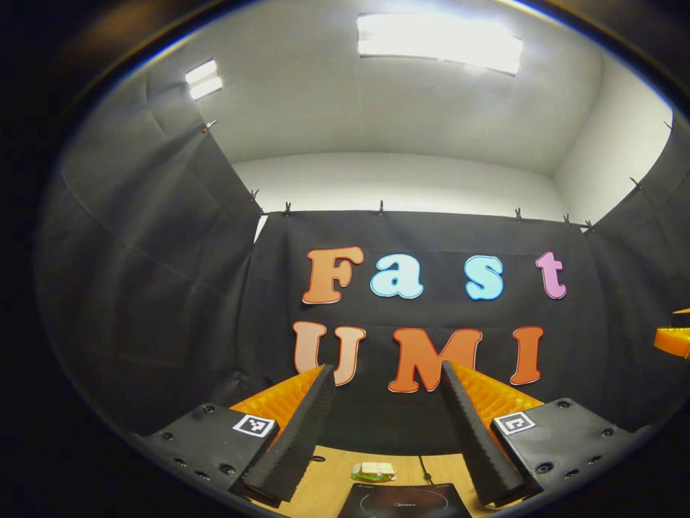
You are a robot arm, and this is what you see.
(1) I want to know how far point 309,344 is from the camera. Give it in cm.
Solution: 81.0
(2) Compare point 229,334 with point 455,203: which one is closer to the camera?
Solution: point 229,334
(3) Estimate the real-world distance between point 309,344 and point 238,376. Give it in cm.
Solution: 35.9
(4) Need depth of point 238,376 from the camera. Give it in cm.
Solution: 74.5
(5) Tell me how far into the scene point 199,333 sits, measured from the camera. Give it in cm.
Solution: 65.7
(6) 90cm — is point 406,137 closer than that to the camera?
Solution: no
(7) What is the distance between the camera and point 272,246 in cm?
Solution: 107.9
